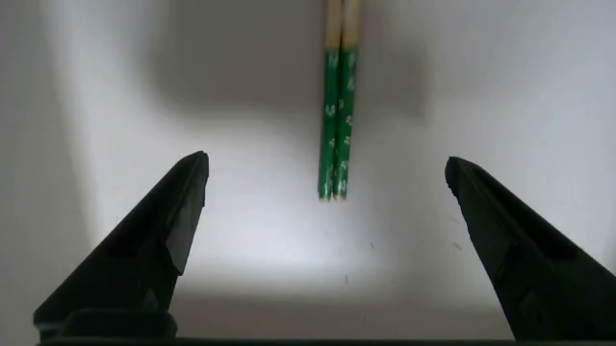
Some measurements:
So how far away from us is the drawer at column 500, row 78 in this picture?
6.0 in
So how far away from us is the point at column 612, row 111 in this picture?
6.3 in
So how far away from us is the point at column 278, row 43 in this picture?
5.6 in
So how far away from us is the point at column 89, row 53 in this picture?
5.4 in
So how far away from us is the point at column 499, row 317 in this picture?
8.1 in
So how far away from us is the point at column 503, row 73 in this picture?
6.0 in
